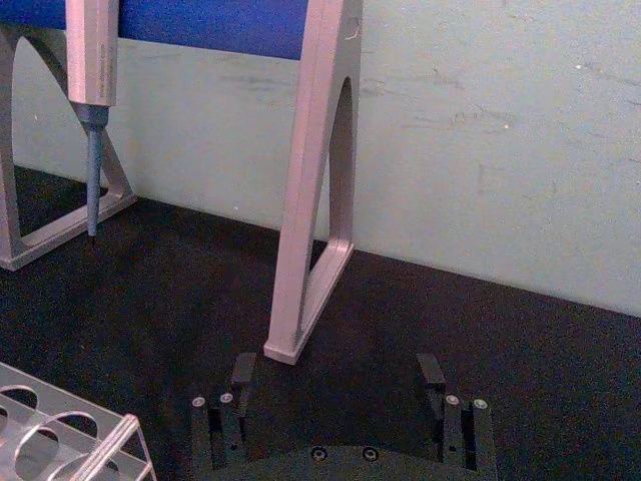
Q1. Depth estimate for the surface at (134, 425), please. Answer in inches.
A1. 6.3in.

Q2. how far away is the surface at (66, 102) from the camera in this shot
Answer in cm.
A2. 48.4cm.

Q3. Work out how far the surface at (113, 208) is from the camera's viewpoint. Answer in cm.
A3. 46.7cm.

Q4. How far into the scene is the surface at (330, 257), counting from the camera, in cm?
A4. 39.5cm.

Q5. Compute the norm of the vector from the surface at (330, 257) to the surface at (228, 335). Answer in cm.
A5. 12.8cm.

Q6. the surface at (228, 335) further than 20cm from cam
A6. Yes.

